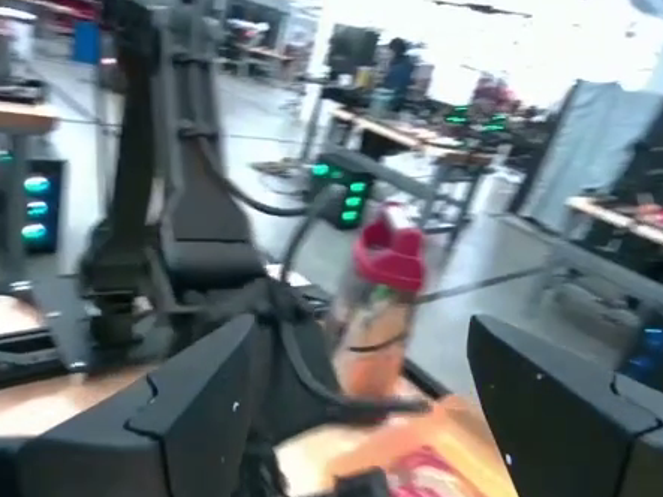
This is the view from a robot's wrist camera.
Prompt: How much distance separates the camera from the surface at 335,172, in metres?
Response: The surface at 335,172 sits about 3.87 metres away.

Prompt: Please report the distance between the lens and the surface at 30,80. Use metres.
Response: Roughly 1.74 metres from the viewpoint.

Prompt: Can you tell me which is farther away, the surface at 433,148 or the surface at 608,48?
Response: It would be the surface at 608,48.

